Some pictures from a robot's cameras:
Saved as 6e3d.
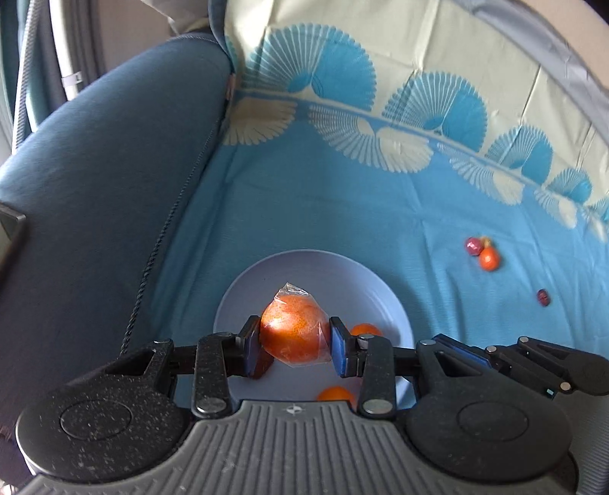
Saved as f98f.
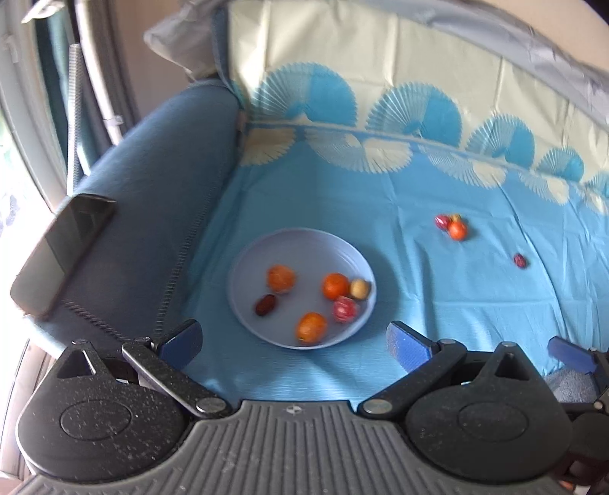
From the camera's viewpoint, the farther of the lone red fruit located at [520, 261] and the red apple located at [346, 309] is the lone red fruit.
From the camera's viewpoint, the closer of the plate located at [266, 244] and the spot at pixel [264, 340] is the spot at pixel [264, 340].
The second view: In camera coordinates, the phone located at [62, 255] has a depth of 21.7 centimetres.
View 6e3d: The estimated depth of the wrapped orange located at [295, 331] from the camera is 12.5 centimetres.
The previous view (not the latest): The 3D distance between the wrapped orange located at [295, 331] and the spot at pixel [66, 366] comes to 15.1 centimetres.
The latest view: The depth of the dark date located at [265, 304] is 35.5 centimetres.
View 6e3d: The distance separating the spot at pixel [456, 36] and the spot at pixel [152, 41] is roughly 76.4 centimetres.
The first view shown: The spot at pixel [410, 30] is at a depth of 38.6 centimetres.
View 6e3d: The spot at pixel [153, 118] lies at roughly 25.7 centimetres from the camera.
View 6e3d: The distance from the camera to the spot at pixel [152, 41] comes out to 54.2 centimetres.
